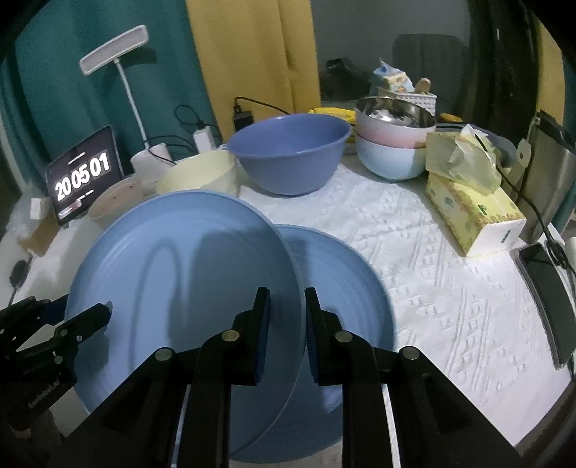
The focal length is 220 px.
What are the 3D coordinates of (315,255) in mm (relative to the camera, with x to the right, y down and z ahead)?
(26, 17, 188)

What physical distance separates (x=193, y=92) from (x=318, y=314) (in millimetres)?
495

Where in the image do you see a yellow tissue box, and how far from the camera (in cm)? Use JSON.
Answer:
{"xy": [468, 209], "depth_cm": 16.3}

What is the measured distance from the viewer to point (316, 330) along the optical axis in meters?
0.08

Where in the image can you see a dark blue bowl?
[288, 151]

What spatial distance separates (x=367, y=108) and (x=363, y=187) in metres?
0.12

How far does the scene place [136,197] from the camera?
296mm

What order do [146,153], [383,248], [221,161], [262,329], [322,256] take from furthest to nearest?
[146,153] > [221,161] > [383,248] > [322,256] > [262,329]

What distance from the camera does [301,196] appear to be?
0.29 m

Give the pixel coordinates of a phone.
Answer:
[547,299]

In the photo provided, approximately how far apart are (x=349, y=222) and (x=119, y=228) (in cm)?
23.5

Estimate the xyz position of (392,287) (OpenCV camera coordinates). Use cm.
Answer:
(9.5, 4.6, 17.7)

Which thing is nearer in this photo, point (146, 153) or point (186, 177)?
point (186, 177)

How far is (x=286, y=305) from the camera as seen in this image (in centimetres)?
11.7

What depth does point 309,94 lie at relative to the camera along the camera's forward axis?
0.38m

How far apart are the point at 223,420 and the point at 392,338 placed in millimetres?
114

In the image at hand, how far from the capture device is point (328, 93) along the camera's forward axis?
579mm

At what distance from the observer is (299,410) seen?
0.11 meters

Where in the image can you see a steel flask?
(551, 173)

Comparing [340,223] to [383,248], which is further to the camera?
[340,223]

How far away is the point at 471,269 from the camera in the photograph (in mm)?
166
